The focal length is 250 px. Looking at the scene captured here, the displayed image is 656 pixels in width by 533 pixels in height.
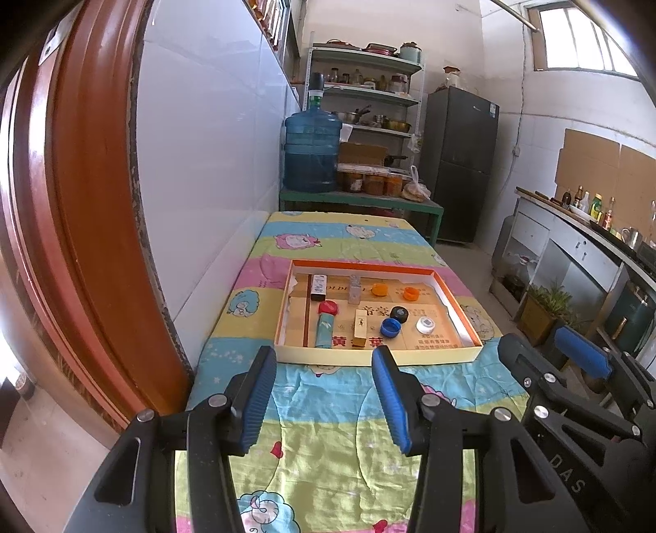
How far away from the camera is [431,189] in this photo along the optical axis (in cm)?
193.8

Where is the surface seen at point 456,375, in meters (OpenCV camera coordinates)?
(0.186, 0.127, 0.307)

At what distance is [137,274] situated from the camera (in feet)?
0.602

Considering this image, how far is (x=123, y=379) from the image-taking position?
168 millimetres

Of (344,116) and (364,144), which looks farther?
(344,116)

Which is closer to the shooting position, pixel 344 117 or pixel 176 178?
pixel 176 178

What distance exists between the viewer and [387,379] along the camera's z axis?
0.314 ft

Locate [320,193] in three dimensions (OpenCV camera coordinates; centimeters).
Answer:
(-2.1, -42.3, 109.6)

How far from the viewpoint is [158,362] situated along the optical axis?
0.217m

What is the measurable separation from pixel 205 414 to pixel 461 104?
7.823 ft

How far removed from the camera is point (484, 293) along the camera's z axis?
1.503 m

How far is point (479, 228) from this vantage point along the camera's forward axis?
2170mm

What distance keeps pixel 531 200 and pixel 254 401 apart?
162.4 centimetres

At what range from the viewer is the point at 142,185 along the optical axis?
0.167 metres

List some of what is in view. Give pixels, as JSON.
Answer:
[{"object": "tray", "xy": [365, 356]}]

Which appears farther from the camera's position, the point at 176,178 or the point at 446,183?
the point at 446,183

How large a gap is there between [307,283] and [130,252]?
33.1 centimetres

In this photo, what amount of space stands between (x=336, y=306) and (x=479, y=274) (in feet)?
5.938
